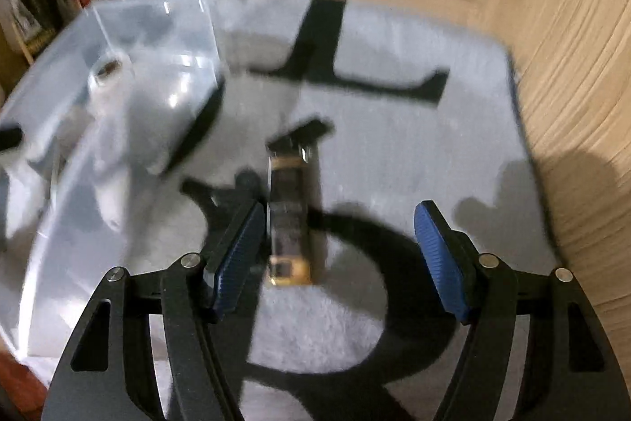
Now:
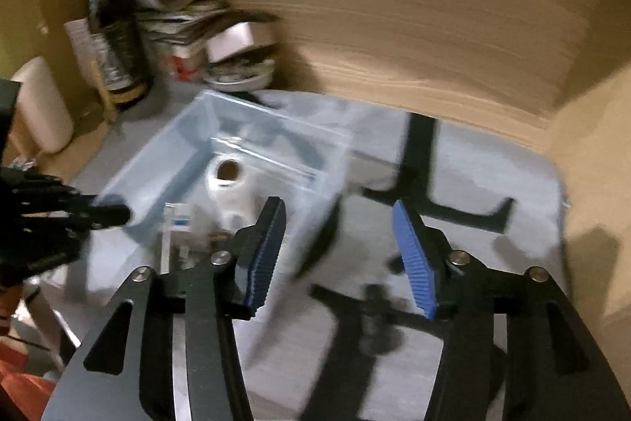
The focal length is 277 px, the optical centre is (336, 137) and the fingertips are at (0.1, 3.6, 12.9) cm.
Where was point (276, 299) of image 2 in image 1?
[144, 201]
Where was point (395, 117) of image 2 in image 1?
[297, 0]
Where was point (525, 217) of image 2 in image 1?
[464, 90]
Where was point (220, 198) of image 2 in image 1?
[96, 97]
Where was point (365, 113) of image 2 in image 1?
[263, 0]
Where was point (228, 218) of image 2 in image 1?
[105, 113]
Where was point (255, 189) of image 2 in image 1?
[134, 83]
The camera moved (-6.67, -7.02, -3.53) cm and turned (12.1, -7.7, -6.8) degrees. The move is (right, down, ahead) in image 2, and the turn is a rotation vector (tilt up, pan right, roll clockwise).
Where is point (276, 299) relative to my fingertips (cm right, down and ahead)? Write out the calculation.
Same point in image 1: (144, 201)
Lens distortion: too large to triangulate
Estimated depth ≈ 19.5 cm
Right of the camera ≈ -5.0 cm
Down from the camera ≈ 13.2 cm
Offset = (right, down, depth) - fingertips = (-5.0, 13.2, 19.5) - (0.1, 3.6, 12.9) = (-5.1, 9.6, 6.6) cm
If I closed now, would that point be between the fingertips? no
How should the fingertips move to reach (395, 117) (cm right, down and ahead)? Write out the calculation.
Same point in image 1: (297, 0)
Lens distortion: too large to triangulate
Estimated depth ≈ 36.0 cm
Right of the camera ≈ 7.8 cm
Down from the camera ≈ -2.5 cm
Offset = (right, down, depth) - fingertips = (7.8, -2.5, 36.0) - (0.1, 3.6, 12.9) = (7.7, -6.1, 23.1) cm
If I closed now, would that point be between the fingertips? no
